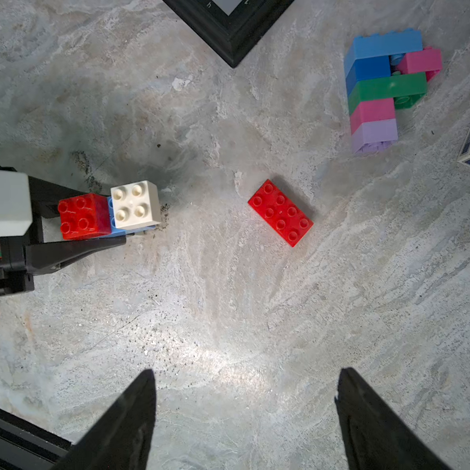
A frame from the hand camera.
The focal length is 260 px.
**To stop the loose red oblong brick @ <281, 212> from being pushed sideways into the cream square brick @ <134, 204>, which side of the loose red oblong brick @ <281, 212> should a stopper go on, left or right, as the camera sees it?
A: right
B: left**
B

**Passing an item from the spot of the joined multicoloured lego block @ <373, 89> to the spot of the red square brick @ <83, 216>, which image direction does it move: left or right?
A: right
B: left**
B

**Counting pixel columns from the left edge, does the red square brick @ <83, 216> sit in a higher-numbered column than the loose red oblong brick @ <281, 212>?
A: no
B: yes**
A

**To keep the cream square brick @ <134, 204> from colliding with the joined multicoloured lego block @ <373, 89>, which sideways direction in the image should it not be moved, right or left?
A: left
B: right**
B

